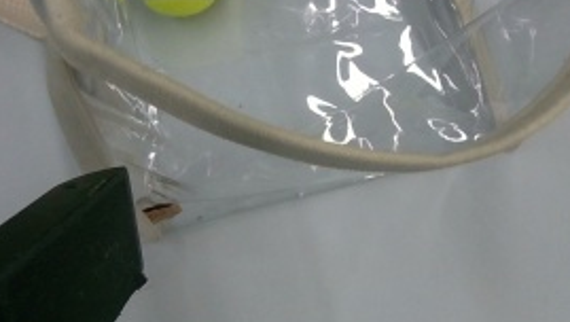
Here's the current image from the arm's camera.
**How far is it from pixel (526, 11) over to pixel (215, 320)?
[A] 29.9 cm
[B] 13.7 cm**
[A] 29.9 cm

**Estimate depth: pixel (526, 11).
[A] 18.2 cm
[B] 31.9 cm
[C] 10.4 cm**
[B] 31.9 cm

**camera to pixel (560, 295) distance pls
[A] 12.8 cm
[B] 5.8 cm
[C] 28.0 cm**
[C] 28.0 cm

